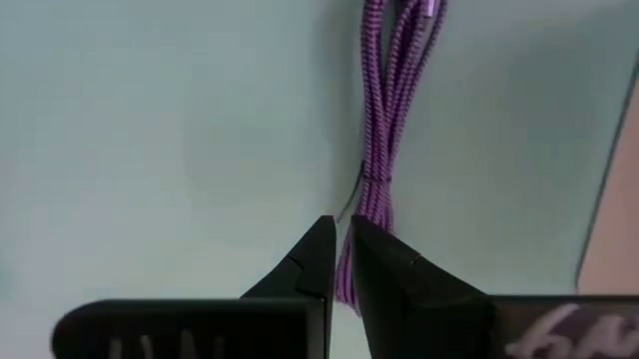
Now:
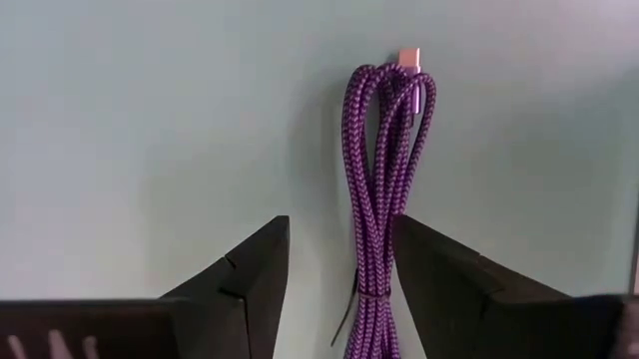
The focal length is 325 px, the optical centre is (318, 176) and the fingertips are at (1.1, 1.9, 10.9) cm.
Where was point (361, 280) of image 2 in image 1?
[367, 168]
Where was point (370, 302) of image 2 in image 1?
[373, 186]
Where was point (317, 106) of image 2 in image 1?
[337, 15]
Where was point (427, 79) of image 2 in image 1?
out of view
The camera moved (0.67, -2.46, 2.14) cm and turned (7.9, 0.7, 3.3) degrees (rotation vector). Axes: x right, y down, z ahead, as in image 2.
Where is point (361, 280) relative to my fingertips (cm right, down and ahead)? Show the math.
In image 1: (367, 168)
Lens distortion: small
Without the rotation = (367, 168) rotated by (-7.9, -0.7, -3.3) degrees = (364, 210)
Disparity in y = 210 - 280 = -70 px
Pixels from centre = 210 - 176 = 34 px
Depth = (focal length * move down - pixels from centre * move ahead) / disparity = (325 * (-2.46) - 34 * 2.14) / (-70) = (-799.5 - 72.76) / (-70) = -872.26 / (-70) = 12.5 cm
Right of the camera = (x - centre x) * depth / focal length = (361 - 318) * 12.5 / 325 = 1.7 cm
Down from the camera = (y - centre y) * depth / focal length = (280 - 176) * 12.5 / 325 = 4.0 cm
Offset = (right, down, depth) - fingertips = (1.7, 4.0, 12.5) - (1.1, 1.9, 10.9) = (0.6, 2.1, 1.6) cm
Between the fingers? no
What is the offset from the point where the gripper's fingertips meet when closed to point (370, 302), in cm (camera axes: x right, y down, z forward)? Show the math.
In image 1: (373, 186)
Lens distortion: small
Without the rotation = (373, 186) rotated by (-7.9, -0.7, -3.3) degrees = (371, 228)
Disparity in y = 228 - 302 = -74 px
Pixels from centre = 228 - 176 = 52 px
Depth = (focal length * move down - pixels from centre * move ahead) / disparity = (325 * (-2.46) - 52 * 2.14) / (-74) = (-799.5 - 111.28) / (-74) = -910.78 / (-74) = 12.3 cm
Right of the camera = (x - centre x) * depth / focal length = (370 - 318) * 12.3 / 325 = 2.0 cm
Down from the camera = (y - centre y) * depth / focal length = (302 - 176) * 12.3 / 325 = 4.8 cm
Offset = (right, down, depth) - fingertips = (2.0, 4.8, 12.3) - (1.1, 1.9, 10.9) = (0.9, 2.9, 1.4) cm
Between the fingers? no
